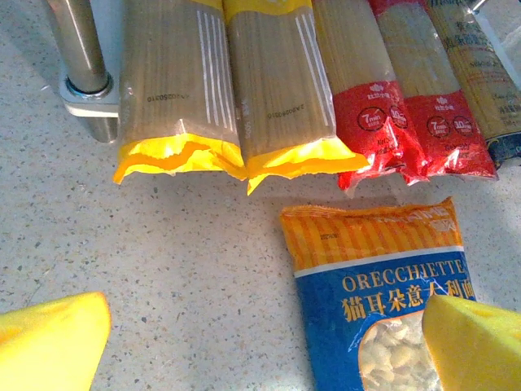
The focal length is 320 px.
> Which would a vertical shutter slit moving right-to-left across the frame expose first, the shiny metal shelf leg at (81, 57) or the yellow packs at (179, 81)?
The yellow packs
> Would cropping away the left half of this picture keep the shiny metal shelf leg at (81, 57) in view?
No
